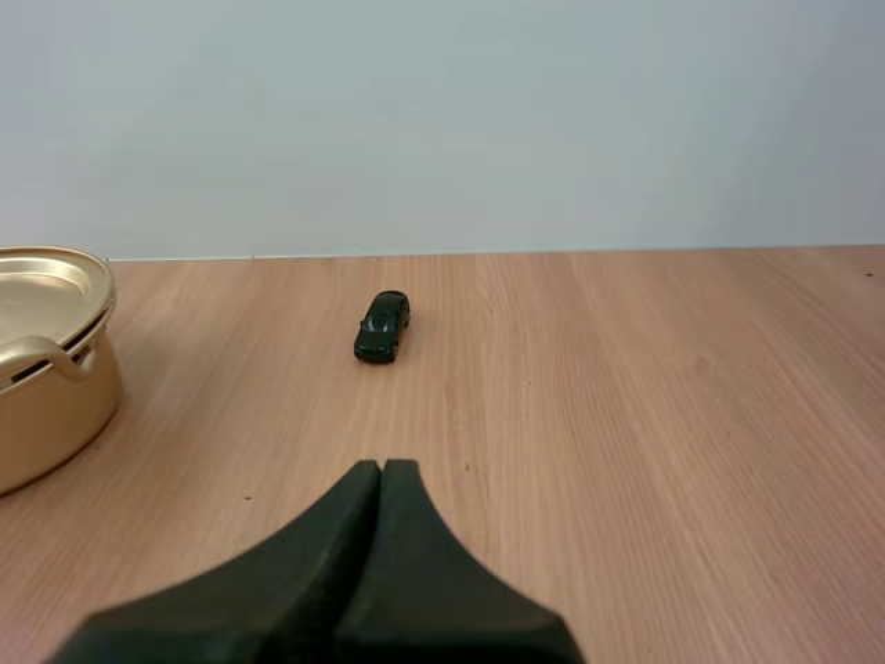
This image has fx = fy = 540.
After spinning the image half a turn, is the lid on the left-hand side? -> no
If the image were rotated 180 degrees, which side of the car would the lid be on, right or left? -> right
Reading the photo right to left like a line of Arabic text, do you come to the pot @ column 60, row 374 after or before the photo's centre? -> after
